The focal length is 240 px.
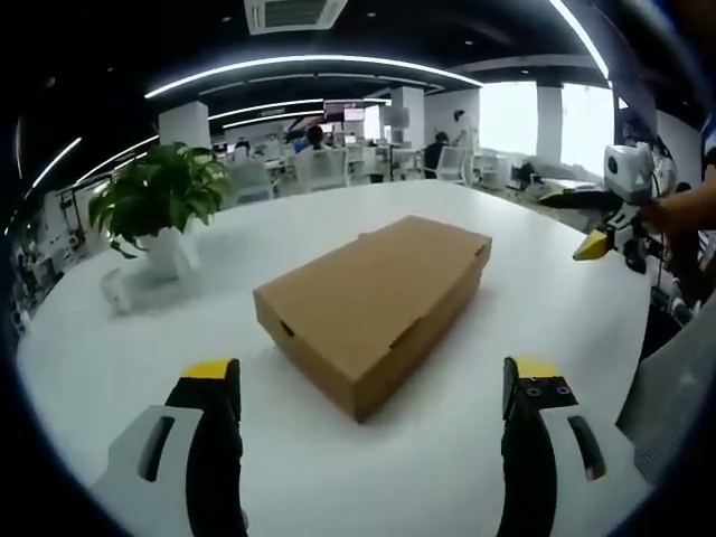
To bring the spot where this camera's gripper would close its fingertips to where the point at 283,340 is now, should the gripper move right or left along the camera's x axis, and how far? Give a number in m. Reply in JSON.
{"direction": "left", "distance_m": 0.083}

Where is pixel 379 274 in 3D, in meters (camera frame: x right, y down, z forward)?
(0.013, 0.017, 0.253)

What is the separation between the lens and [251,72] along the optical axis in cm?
323.8

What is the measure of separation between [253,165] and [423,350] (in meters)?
2.713

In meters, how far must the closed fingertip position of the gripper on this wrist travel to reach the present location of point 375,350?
0.044

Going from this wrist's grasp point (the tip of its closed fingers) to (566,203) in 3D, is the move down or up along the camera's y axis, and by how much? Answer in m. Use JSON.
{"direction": "up", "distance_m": 0.133}

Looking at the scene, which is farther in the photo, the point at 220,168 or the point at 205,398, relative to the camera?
the point at 220,168

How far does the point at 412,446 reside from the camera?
16.1 centimetres

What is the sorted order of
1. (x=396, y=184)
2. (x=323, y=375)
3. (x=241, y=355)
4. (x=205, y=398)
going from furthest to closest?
(x=396, y=184) → (x=241, y=355) → (x=323, y=375) → (x=205, y=398)

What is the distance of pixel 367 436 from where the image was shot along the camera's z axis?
0.570ft

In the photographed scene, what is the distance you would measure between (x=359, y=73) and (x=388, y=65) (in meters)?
0.762

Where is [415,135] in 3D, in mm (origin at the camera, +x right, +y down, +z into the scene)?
(1319, -3406, 5867)

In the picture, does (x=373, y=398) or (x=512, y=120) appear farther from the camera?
(x=512, y=120)

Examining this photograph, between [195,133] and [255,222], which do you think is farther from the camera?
[195,133]

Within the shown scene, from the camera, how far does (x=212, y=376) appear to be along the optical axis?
7.6cm

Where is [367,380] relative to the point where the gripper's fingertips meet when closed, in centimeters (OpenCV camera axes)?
(0.2, 3.7, 3.0)

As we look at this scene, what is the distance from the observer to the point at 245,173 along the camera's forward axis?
230.9 cm

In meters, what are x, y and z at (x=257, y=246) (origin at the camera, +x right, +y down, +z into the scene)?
(-0.273, -0.030, 0.544)

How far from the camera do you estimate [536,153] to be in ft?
12.006

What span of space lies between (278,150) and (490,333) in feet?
19.649

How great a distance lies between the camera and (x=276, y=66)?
3336 millimetres

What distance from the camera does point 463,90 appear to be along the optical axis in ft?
15.750

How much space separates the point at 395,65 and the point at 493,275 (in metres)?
5.672

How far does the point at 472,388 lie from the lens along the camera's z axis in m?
0.210

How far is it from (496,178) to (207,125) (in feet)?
22.233

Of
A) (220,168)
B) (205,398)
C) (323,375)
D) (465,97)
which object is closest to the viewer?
(205,398)

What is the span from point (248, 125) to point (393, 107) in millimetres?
4298
